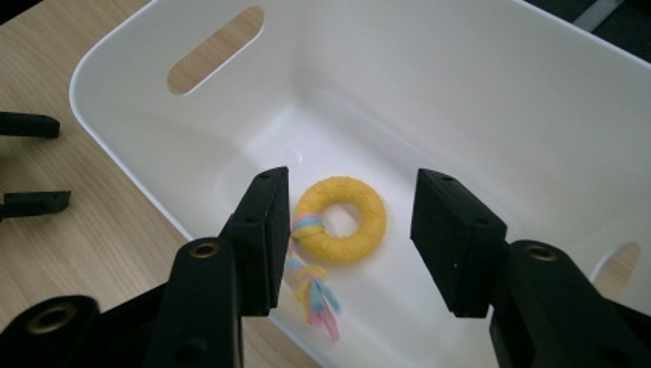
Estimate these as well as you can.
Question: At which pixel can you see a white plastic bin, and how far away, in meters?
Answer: (429, 85), 0.232 m

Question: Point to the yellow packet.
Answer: can't see any yellow packet

